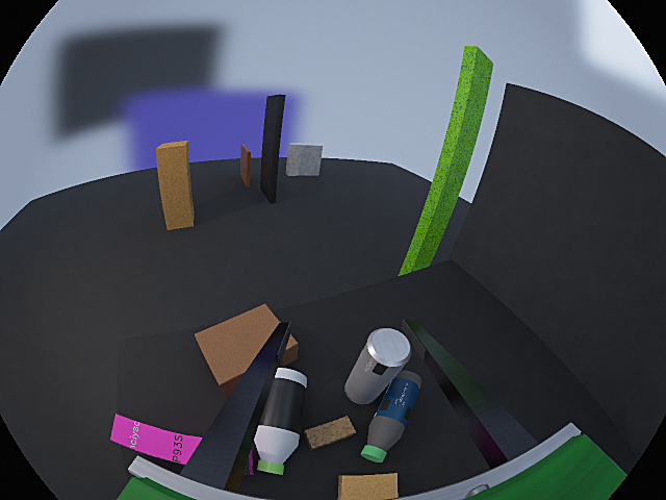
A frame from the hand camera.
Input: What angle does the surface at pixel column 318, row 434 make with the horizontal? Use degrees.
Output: 0
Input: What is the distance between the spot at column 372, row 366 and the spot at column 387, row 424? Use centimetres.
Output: 10
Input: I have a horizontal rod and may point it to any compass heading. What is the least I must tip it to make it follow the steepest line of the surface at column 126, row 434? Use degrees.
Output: 0
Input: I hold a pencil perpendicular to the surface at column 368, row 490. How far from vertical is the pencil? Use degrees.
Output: 0
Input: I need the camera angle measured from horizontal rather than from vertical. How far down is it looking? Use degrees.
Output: 33
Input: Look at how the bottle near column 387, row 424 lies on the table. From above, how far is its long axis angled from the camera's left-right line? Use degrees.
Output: 60
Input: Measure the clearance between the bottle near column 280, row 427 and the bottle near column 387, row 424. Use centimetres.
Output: 8
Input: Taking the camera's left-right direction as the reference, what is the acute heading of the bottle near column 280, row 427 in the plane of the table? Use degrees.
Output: 87
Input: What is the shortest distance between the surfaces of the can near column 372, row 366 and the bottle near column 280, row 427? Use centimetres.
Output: 6
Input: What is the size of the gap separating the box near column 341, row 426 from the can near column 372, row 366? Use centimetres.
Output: 3
